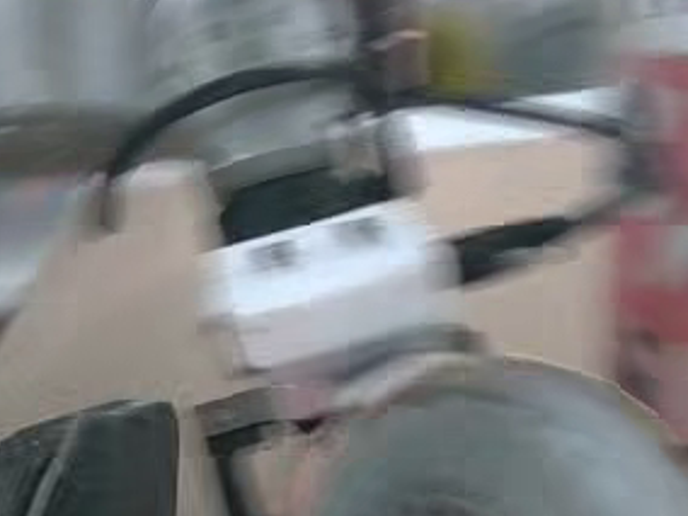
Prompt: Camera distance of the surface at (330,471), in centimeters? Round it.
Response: 17

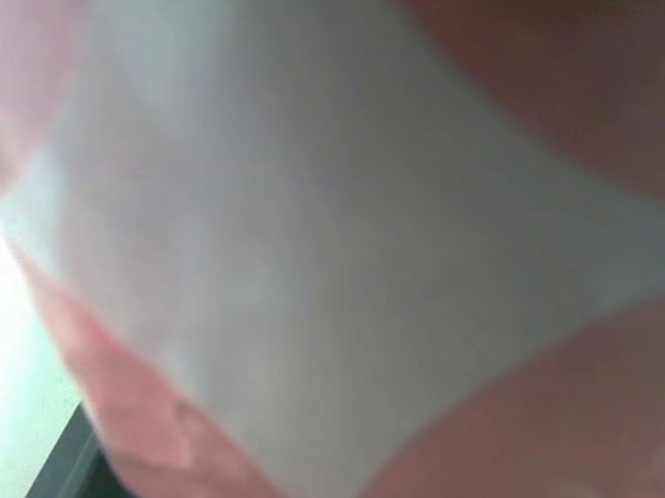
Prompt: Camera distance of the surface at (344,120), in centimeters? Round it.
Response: 8

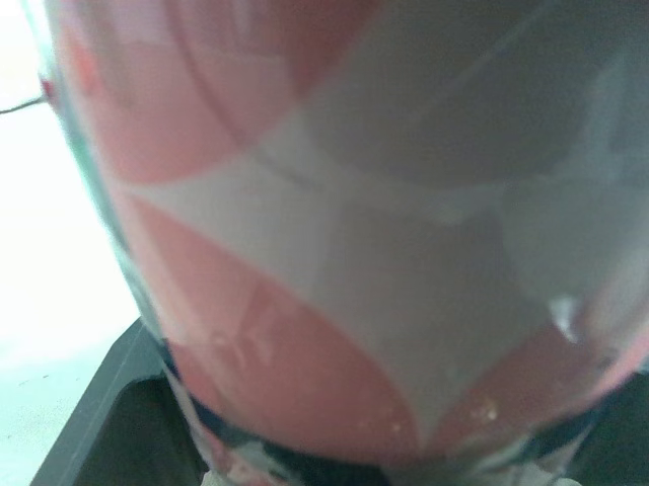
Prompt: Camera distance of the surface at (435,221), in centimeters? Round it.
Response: 4

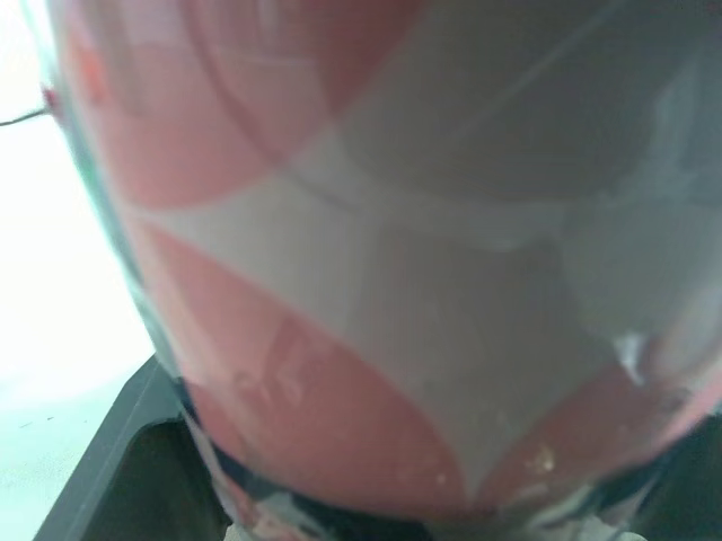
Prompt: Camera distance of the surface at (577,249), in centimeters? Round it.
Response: 5

